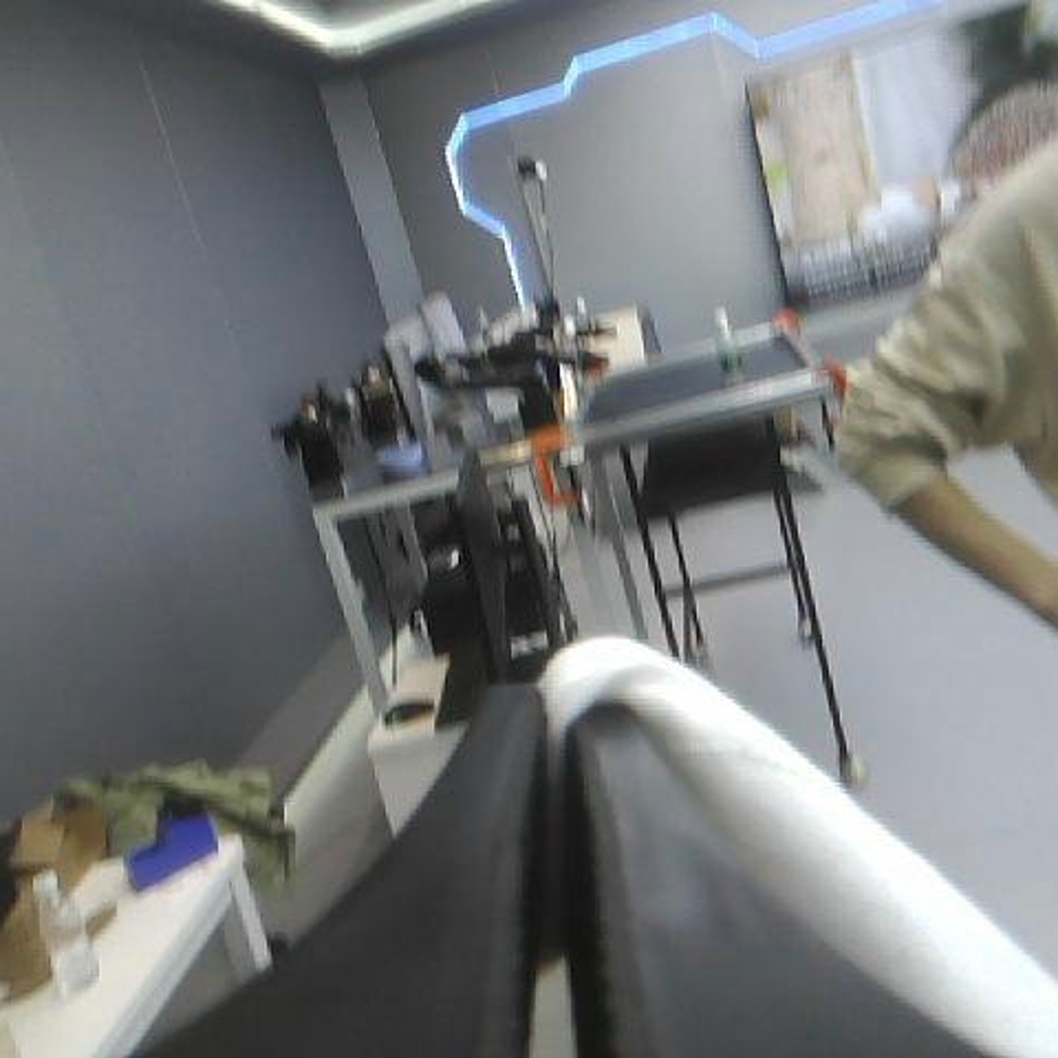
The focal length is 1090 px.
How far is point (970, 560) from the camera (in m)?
1.17
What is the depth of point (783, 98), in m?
5.91
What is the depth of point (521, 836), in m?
0.09
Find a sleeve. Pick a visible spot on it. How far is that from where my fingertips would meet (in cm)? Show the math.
Where the fingertips would meet: pixel (565, 761), depth ~ 12.0 cm
Sleeve: pixel (944, 391), depth ~ 116.3 cm
Ahead = object depth - fingertip depth = 116.3 - 12.0 = 104.3 cm
Right of the fingertips ~ 41.6 cm
Down from the fingertips ~ -12.1 cm
Total distance = sqrt(ahead**2 + right**2 + down**2) = sqrt(104.3**2 + 41.6**2 + (-12.1)**2) = 112.9 cm
